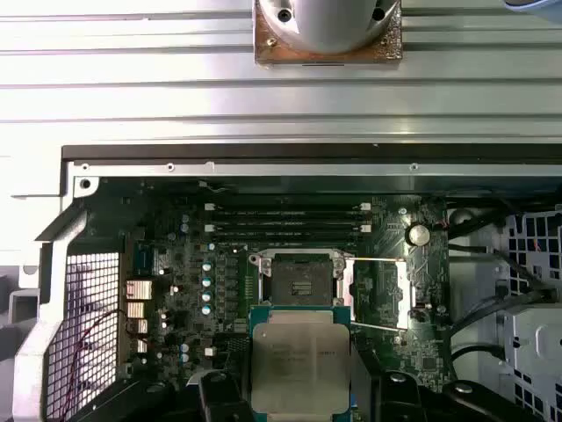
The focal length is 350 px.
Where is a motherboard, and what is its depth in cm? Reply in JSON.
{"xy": [217, 254], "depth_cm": 34.1}
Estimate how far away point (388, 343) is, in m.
0.33
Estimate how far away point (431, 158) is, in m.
0.19
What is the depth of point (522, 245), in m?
0.32
